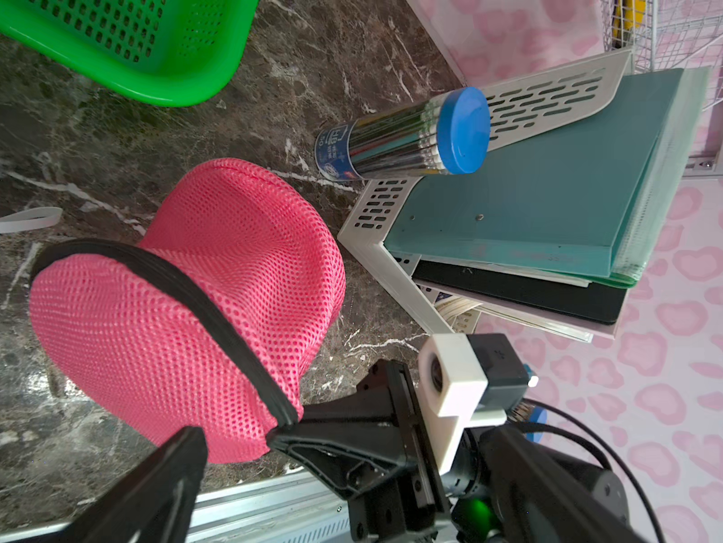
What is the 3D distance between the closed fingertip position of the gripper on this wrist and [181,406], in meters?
0.099

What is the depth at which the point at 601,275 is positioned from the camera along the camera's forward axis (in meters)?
0.233

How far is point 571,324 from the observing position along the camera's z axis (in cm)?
31.2

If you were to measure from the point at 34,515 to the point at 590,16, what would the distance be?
2.872 ft

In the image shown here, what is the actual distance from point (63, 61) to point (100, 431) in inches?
11.78

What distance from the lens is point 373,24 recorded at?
1.423 feet

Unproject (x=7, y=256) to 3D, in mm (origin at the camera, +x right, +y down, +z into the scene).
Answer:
(-281, -11, 226)

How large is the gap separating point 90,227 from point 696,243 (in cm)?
101.7

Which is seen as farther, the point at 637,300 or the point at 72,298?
the point at 637,300

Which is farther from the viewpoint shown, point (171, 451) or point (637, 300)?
point (637, 300)

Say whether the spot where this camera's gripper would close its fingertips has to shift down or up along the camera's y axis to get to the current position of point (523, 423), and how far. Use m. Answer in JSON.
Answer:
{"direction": "down", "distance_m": 0.081}

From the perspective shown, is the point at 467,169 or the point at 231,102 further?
the point at 231,102

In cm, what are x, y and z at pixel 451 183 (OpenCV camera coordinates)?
(10.7, -9.8, 37.0)

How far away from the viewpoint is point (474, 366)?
0.520 feet

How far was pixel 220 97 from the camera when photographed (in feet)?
1.027

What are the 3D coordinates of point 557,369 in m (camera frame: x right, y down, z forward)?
(0.482, 0.227, 0.774)

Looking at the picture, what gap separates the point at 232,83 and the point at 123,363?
29.2 centimetres

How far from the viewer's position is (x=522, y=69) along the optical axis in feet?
1.900

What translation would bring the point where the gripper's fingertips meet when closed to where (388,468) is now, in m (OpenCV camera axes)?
(0.020, 0.057, 0.083)

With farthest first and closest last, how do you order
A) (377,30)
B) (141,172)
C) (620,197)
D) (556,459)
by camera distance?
(377,30), (141,172), (620,197), (556,459)

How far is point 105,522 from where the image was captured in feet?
0.191

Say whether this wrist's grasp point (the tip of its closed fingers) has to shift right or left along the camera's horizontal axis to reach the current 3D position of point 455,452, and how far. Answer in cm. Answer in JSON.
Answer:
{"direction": "right", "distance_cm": 5.9}

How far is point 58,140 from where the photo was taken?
9.26 inches

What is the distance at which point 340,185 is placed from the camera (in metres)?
0.439

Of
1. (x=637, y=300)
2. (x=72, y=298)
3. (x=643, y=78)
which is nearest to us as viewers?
(x=72, y=298)

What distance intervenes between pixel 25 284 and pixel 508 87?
0.544 metres

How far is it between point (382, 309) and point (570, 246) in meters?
0.335
